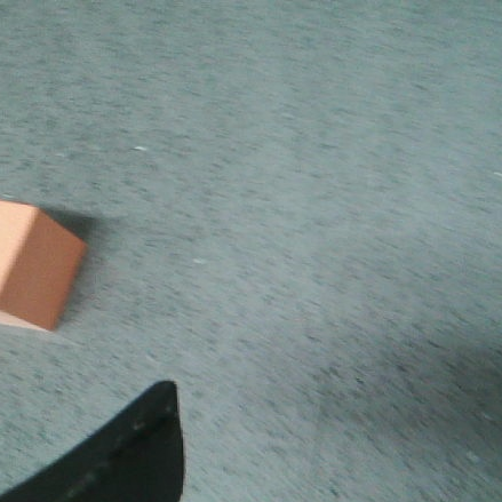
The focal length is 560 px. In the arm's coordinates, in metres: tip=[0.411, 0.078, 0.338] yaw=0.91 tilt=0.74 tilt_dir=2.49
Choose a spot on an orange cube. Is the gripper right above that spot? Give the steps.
Orange cube: at (26, 257)
Going straight down, the gripper lands at: (350, 461)
Error right in the image ≈ -0.173 m
Error up in the image ≈ 0.104 m
Image right, in the arm's axes = (cos(yaw), sin(yaw)) = (cos(0.91), sin(0.91)) = (0.614, 0.790)
Image up, in the arm's axes = (-sin(yaw), cos(yaw)) = (-0.790, 0.614)
Move = error right × image right + error up × image up = -0.173 × (0.614, 0.790) + 0.104 × (-0.790, 0.614) = (-0.188, -0.073) m
Target = tip + move = (0.411, 0.078) + (-0.188, -0.073) = (0.223, 0.005) m
Distance to move = √((-0.188)² + (-0.073)²) = 0.202 m
Lined up (within 0.02 m)? 0.202 ≥ 0.02, so no
